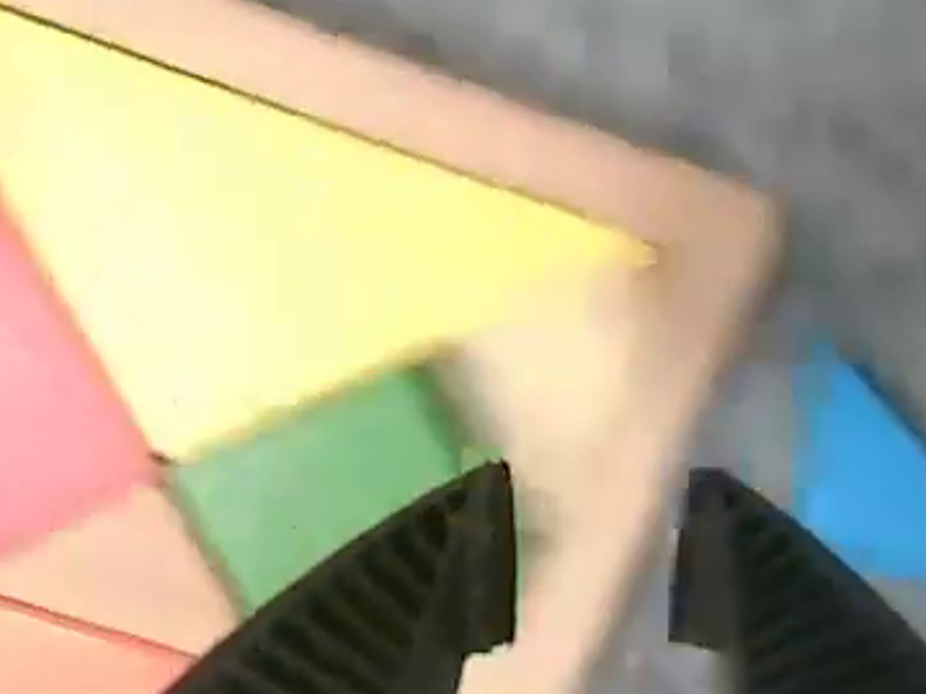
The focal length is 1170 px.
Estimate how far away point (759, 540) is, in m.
0.120
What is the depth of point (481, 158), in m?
0.151
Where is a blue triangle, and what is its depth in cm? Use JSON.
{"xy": [896, 475], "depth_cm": 16.6}
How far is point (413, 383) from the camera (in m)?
0.161
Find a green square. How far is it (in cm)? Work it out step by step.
Location: (318, 475)
Edge pixels: (201, 545), (442, 390)
Apparent size = sqrt((442 - 201)^2 + (545 - 390)^2) = 287 px
Physical size: about 4.1 cm
Distance from the camera = focal length * physical size / apparent size = 1170 * 4.1 / 287 = 16.7 cm
